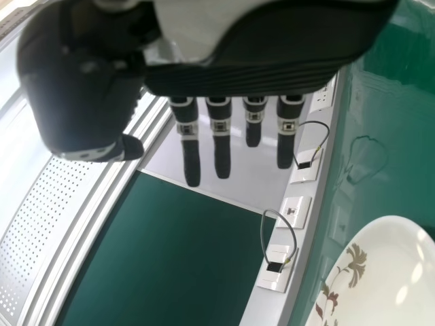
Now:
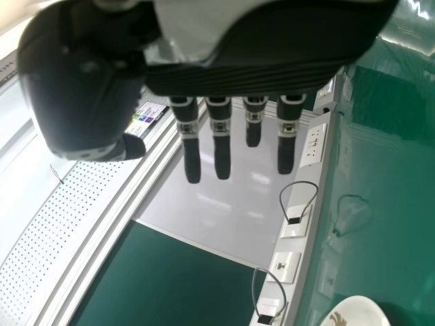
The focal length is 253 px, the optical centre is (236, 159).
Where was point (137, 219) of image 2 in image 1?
[142, 169]
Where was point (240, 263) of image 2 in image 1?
[249, 209]
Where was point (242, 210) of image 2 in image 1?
[250, 156]
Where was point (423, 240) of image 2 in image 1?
out of view
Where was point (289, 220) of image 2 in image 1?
[299, 165]
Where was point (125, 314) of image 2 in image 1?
[131, 266]
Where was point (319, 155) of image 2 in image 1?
[329, 100]
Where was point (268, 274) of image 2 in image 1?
[278, 219]
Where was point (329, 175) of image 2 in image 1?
[341, 117]
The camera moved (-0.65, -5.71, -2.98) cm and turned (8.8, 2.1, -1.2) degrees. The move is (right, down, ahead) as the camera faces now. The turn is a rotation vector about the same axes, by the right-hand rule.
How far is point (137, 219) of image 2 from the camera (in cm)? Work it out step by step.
Same point in image 1: (142, 169)
Lens distortion: too large to triangulate
Depth ≈ 82.5 cm
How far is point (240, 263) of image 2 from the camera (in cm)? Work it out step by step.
Same point in image 1: (249, 209)
Lens distortion: too large to triangulate
Depth ≈ 74.4 cm
